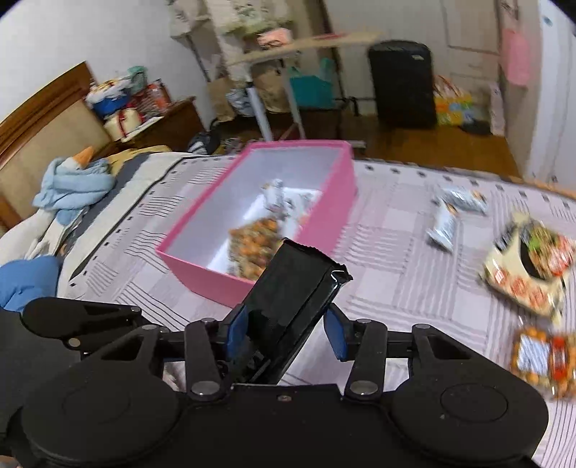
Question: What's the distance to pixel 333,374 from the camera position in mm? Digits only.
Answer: 290

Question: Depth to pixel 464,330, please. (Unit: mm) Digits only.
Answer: 263

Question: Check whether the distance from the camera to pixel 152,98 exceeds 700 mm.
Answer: Yes.

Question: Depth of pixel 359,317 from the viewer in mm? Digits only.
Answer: 326

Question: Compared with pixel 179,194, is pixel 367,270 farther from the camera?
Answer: No.

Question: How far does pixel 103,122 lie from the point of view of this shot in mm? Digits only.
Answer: 1060

